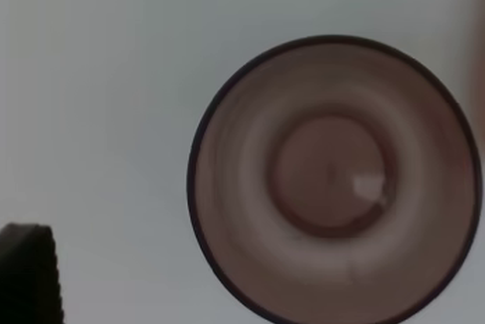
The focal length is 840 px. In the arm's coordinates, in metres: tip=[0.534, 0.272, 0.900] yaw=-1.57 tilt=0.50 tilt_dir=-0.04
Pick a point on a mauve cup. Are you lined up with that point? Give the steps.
Mauve cup: pixel (334, 171)
Spot straight below the gripper: (306, 174)
Offset right in the image ~ 0.010 m
Offset up in the image ~ 0.001 m
Image right, in the arm's axes = (cos(yaw), sin(yaw)) = (cos(-1.57), sin(-1.57)) = (0.001, -1.000)
Image up, in the arm's axes = (-sin(yaw), cos(yaw)) = (1.000, 0.001)
Move = offset right * image right + offset up * image up = 0.010 * (0.001, -1.000) + 0.001 * (1.000, 0.001) = (0.001, -0.010) m
New position = tip + move = (0.534, 0.272) + (0.001, -0.010) = (0.535, 0.262) m
Length of the move = sqrt(0.001**2 + (-0.010)**2) = 0.010 m
Lined up (within 0.02 m)? 0.010 < 0.02, so yes
